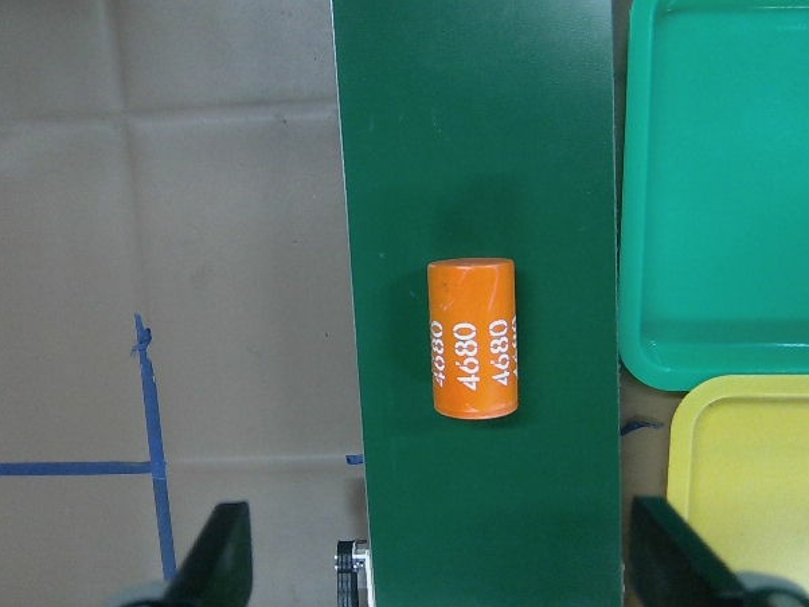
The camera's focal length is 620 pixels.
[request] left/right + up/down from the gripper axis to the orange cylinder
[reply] right: 0.028 metres, up: 0.043 metres
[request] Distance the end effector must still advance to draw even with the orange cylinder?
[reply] approx. 0.164 metres
